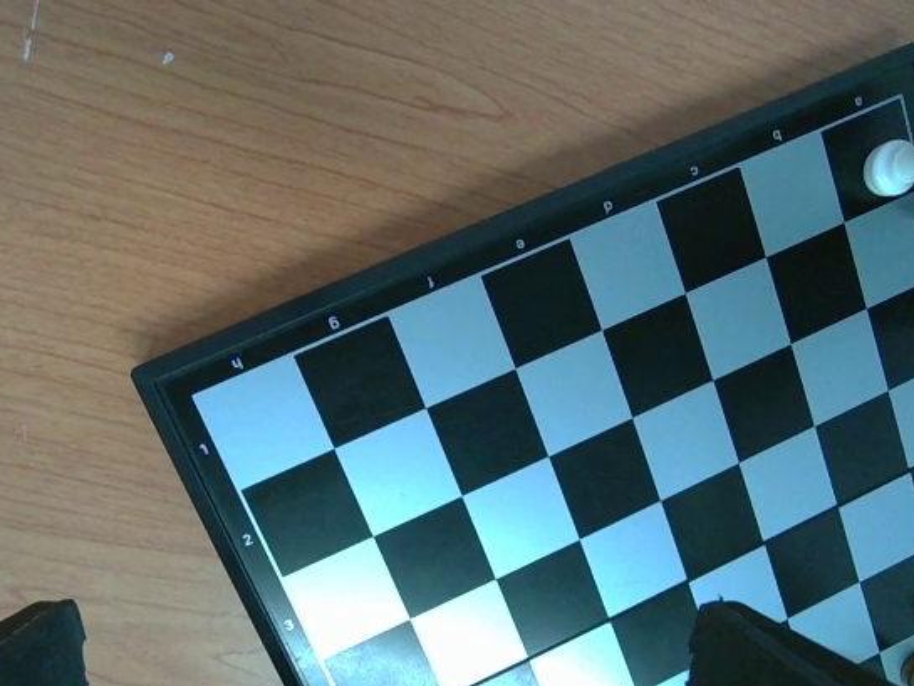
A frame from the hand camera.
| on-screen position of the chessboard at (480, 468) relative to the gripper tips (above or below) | above |
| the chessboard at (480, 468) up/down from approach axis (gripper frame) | down: 37 millimeters |
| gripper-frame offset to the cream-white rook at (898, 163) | right: 166 millimeters, up: 54 millimeters, forward: 153 millimeters |
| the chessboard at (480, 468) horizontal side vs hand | right |
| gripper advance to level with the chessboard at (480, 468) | 113 millimeters |
